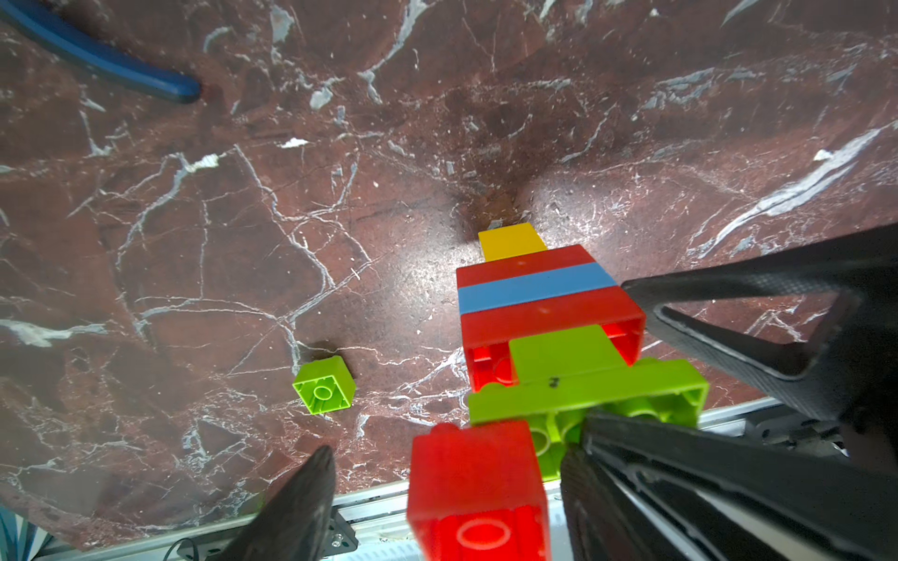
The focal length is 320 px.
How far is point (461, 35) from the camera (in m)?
0.15
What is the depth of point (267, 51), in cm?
15.4
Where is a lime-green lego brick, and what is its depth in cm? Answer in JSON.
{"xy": [322, 384], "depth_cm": 22.8}
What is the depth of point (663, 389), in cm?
8.4
